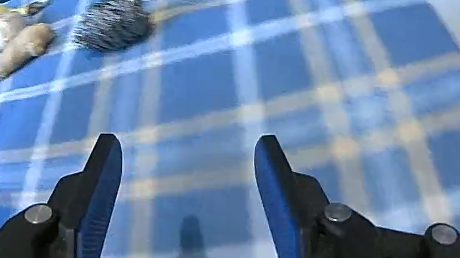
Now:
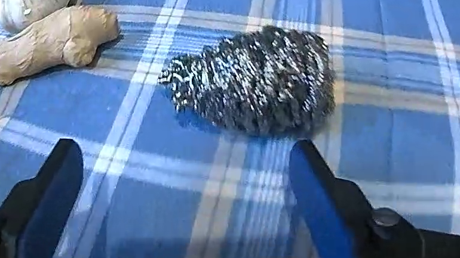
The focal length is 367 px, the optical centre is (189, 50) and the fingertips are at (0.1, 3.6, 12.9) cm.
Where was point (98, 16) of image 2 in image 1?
[41, 28]
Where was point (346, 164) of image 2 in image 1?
[165, 43]
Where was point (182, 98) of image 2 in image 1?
[81, 43]
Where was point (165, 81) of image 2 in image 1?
[76, 44]
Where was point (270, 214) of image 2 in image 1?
[131, 77]
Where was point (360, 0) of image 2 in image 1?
out of view
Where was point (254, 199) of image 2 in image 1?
[124, 73]
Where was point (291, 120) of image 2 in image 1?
[132, 35]
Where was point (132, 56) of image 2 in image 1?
[63, 41]
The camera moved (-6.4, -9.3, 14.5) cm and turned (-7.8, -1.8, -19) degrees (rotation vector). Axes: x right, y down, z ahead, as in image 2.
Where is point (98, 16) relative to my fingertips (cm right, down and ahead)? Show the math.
Same point in image 1: (41, 28)
Lens distortion: too large to triangulate
Estimated depth ≈ 17.9 cm
Right of the camera ≈ -4.6 cm
Down from the camera ≈ -1.7 cm
Offset = (right, down, depth) - fingertips = (-4.6, -1.7, 17.9) - (0.1, 3.6, 12.9) = (-4.7, -5.3, 5.0) cm
Would closing now pinch that exact spot? no
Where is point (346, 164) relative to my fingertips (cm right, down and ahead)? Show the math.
Same point in image 1: (165, 43)
Lens distortion: significant, but it mostly cancels in the depth
Without the rotation = (165, 43) rotated by (7.8, 1.8, 19) degrees = (188, -12)
Shift in y = -12 - 164 = -176 px
Pixels from centre = -12 - 50 = -62 px
Depth = (focal length × move down - pixels from centre × move ahead) / shift = (367 × (-9.3) - (-62) × 14.5) / (-176) = (-3413.1 - (-899)) / (-176) = -2514.1 / (-176) = 14.3 cm
Right of the camera ≈ 6.8 cm
Down from the camera ≈ 5.0 cm
Offset = (right, down, depth) - fingertips = (6.8, 5.0, 14.3) - (0.1, 3.6, 12.9) = (6.7, 1.4, 1.4) cm
Would closing now pinch that exact spot? no
